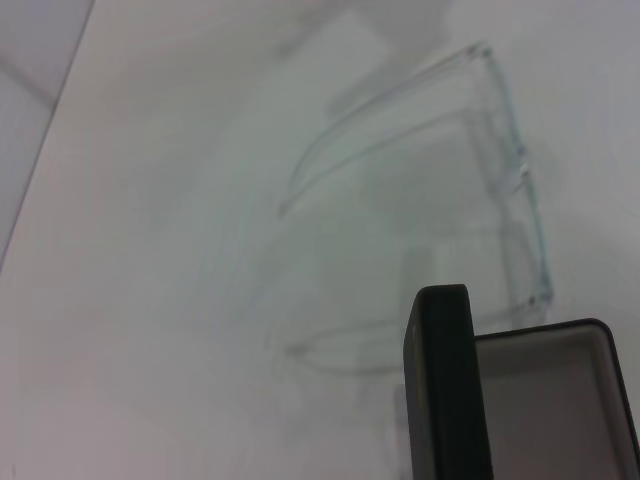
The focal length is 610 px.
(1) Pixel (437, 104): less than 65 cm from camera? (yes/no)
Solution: Yes
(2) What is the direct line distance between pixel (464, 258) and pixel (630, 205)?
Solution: 0.082 m
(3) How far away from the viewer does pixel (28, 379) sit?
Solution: 0.408 m
